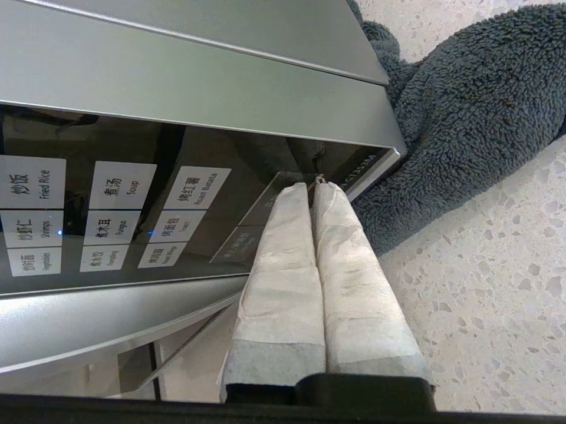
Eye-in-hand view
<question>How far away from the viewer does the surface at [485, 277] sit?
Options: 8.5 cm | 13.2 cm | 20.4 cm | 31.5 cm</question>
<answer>13.2 cm</answer>
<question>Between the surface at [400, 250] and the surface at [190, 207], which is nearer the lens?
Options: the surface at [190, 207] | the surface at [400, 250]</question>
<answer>the surface at [190, 207]</answer>
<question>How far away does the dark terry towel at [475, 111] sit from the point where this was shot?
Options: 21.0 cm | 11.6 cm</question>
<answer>11.6 cm</answer>
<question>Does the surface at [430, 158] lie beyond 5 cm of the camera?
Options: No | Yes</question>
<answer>Yes</answer>
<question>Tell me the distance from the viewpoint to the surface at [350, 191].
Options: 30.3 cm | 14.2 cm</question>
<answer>14.2 cm</answer>
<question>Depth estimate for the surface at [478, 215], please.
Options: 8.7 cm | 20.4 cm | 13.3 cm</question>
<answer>13.3 cm</answer>
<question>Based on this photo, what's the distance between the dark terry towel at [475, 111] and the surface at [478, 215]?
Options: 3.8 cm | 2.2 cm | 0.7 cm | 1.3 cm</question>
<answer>3.8 cm</answer>
